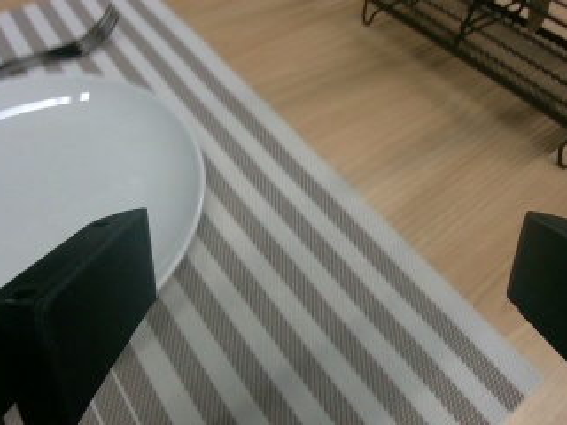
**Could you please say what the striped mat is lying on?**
The striped mat is lying on a table with a light wood-look surface.

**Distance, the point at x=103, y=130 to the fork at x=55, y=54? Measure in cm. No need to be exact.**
10 cm

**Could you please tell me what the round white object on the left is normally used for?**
Serving or holding food

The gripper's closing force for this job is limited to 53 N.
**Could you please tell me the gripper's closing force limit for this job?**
The gripper's closing force limit is 53 N.

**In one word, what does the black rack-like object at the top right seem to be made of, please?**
Metal

